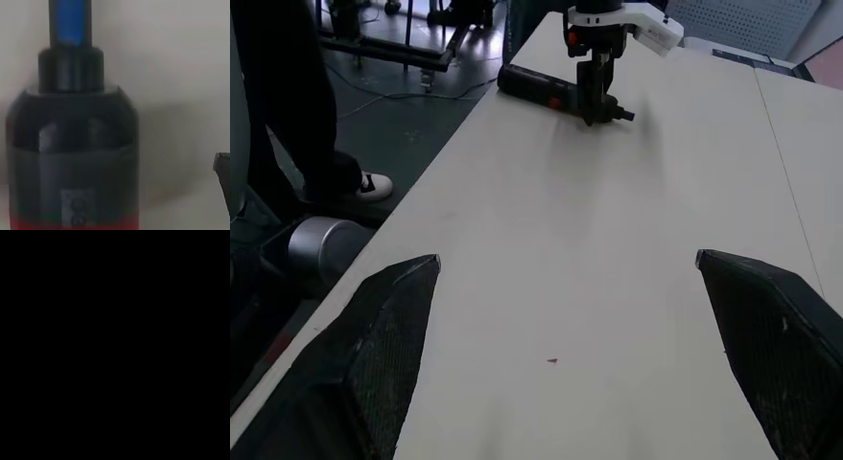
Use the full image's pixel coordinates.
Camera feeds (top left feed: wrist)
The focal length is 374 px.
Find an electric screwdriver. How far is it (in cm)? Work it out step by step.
Position in the image: (73, 180)
Opposite edges: (8, 172), (138, 168)
Size in the image = sqrt((138 - 8)^2 + (172 - 168)^2) = 130 px
Physical size ≈ 3.4 cm
Depth = focal length * physical size / size in the image = 374 * 3.4 / 130 = 9.8 cm
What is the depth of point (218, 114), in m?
0.108
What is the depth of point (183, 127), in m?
0.109
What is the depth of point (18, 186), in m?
0.097
